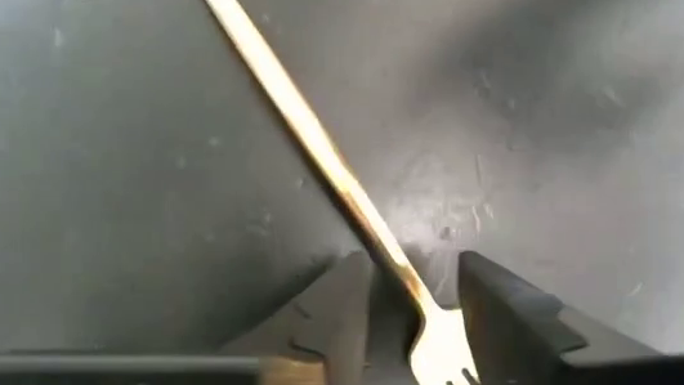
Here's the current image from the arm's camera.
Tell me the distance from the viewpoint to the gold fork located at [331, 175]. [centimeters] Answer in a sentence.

It's 12.0 cm away.

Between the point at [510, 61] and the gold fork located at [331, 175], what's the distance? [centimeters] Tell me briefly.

Roughly 7.6 cm in a straight line.

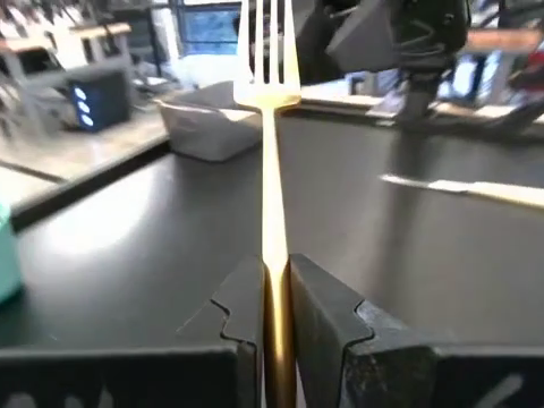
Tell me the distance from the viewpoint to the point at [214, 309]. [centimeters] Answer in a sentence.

It's 7.0 cm away.

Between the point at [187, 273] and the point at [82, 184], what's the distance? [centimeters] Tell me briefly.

Roughly 25.7 cm in a straight line.

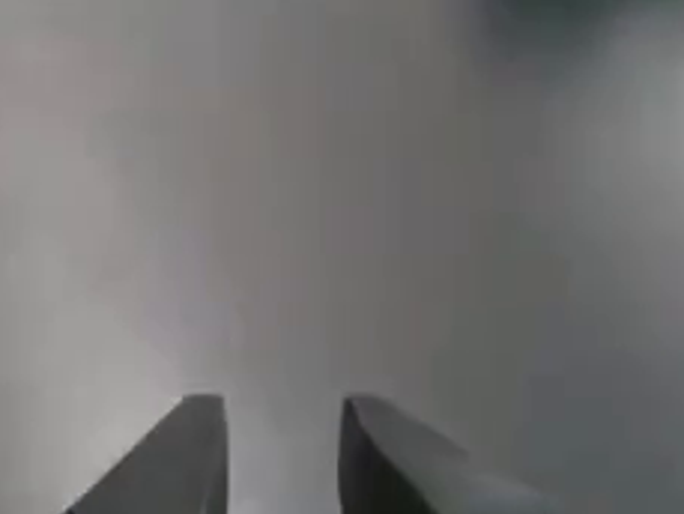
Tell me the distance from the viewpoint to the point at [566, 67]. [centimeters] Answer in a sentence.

It's 32.0 cm away.

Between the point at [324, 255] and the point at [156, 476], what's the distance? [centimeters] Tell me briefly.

Roughly 17.8 cm in a straight line.

